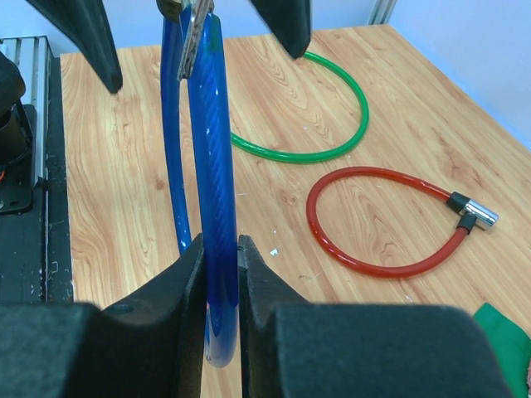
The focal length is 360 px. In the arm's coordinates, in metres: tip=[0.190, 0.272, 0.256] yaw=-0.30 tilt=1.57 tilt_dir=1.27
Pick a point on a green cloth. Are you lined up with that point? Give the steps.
Green cloth: at (513, 346)
Where the gripper would land if lowered straight down: (225, 243)
Offset right in the picture ≈ 0.325 m
Offset up in the picture ≈ 0.040 m, ignoring height (the point only appears below the landing spot because of the viewpoint)
Picture right, in the arm's axes = (cos(yaw), sin(yaw)) = (cos(-0.30), sin(-0.30)) = (0.955, -0.296)
Picture up, in the arm's axes = (-sin(yaw), cos(yaw)) = (0.296, 0.955)
Move = offset right × picture right + offset up × picture up = 0.325 × (0.955, -0.296) + 0.040 × (0.296, 0.955) = (0.322, -0.058) m
Target = tip + move = (0.190, 0.272) + (0.322, -0.058) = (0.512, 0.214) m
Length of the move = √(0.322² + (-0.058)²) = 0.327 m
Lined up (within 0.02 m)? 0.327 ≥ 0.02, so no
